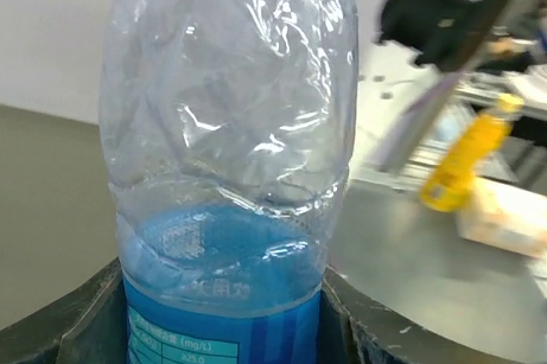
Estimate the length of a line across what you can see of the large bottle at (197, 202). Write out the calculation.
Physical size ≈ 5.0 cm
Edges: (116, 202), (339, 202)
Size in pixels = 339 - 116 = 223 px
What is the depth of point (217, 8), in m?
0.089
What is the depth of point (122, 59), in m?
0.098
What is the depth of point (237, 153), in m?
0.092
